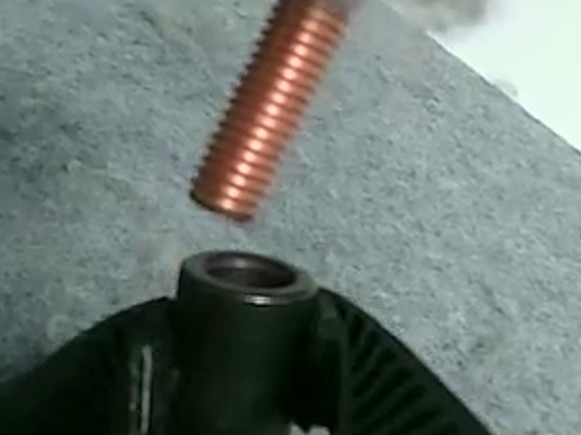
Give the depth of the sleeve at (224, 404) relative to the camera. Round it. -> That's 12 centimeters.
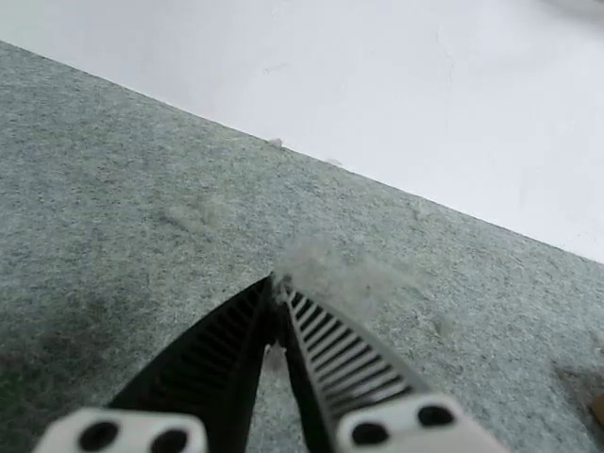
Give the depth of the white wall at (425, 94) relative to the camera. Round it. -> That's 39 centimeters.
